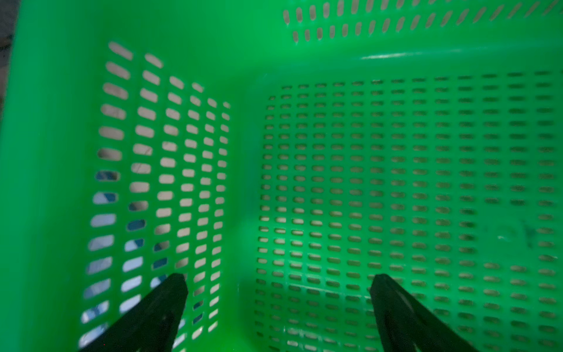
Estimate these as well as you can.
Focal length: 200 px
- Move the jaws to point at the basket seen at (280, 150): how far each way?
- 1 millimeter right and 26 millimeters up
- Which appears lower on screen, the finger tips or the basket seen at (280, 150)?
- the finger tips
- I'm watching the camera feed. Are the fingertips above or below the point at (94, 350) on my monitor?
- above
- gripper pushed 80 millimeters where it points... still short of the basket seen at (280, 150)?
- yep
